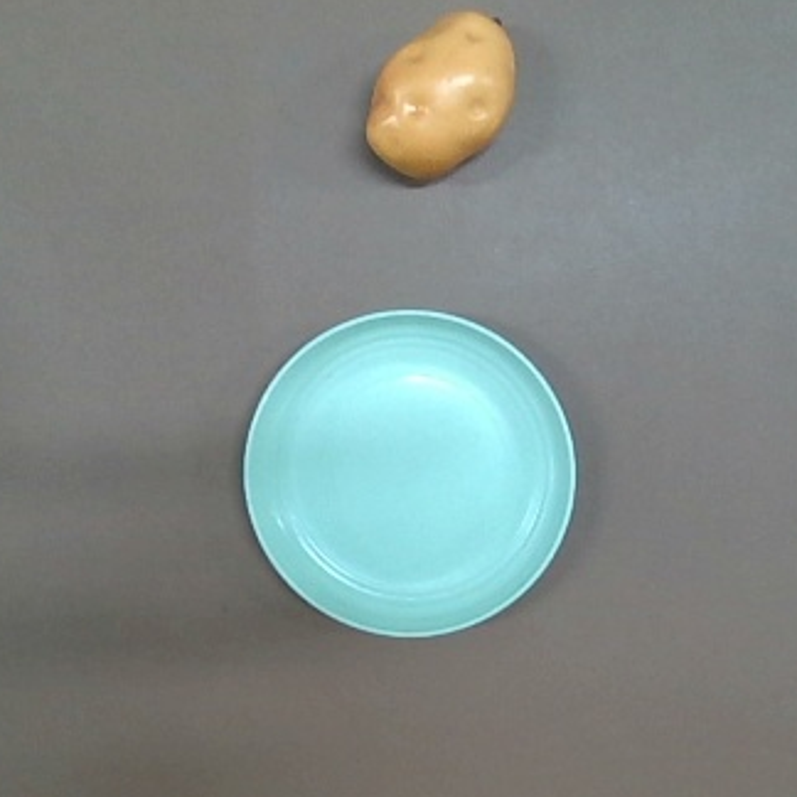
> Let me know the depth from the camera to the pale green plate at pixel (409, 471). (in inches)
22.5 inches.
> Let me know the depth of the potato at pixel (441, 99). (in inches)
19.3 inches.
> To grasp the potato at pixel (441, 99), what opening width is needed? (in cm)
9.1 centimetres.
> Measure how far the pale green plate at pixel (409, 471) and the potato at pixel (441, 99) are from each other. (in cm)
20.5 centimetres.
